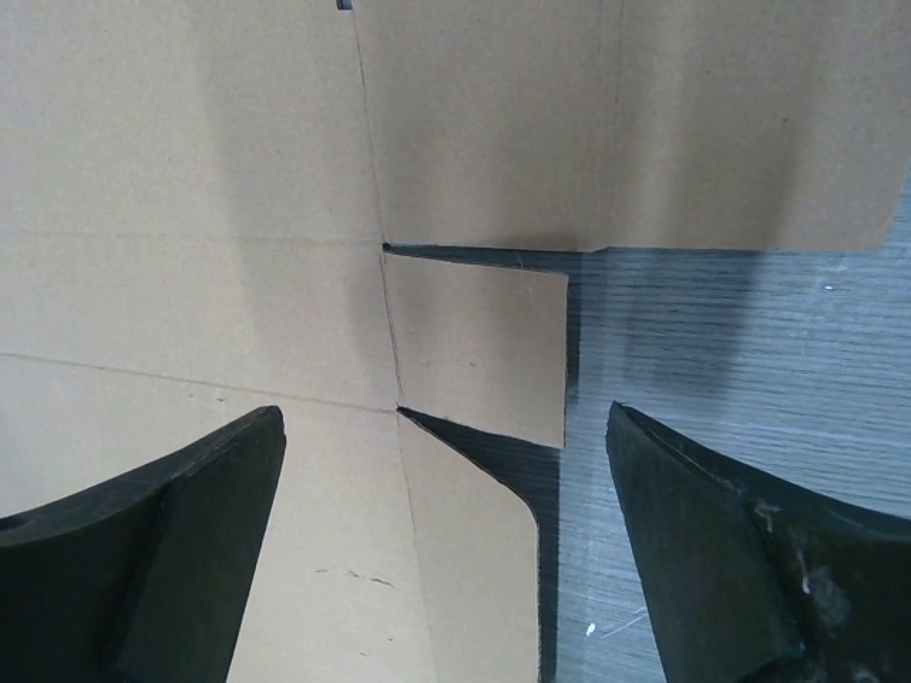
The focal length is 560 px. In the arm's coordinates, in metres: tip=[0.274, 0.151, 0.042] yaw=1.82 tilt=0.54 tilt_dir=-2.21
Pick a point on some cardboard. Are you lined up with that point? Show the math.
Cardboard: at (478, 330)
Where the gripper would land: (472, 368)
Gap right in the picture ≈ 0.002 m
Gap up in the picture ≈ 0.013 m
Picture right, in the arm's axes = (cos(yaw), sin(yaw)) = (cos(1.82), sin(1.82)) = (-0.247, 0.969)
Picture up, in the arm's axes = (-sin(yaw), cos(yaw)) = (-0.969, -0.247)
Move = gap right * picture right + gap up * picture up = 0.002 * (-0.247, 0.969) + 0.013 * (-0.969, -0.247) = (-0.013, -0.001) m
Target = tip + move = (0.274, 0.151) + (-0.013, -0.001) = (0.261, 0.150) m
Length of the move = sqrt((-0.013)^2 + (-0.001)^2) = 0.013 m
Lined up (within 0.02 m)? 0.013 < 0.02, so yes
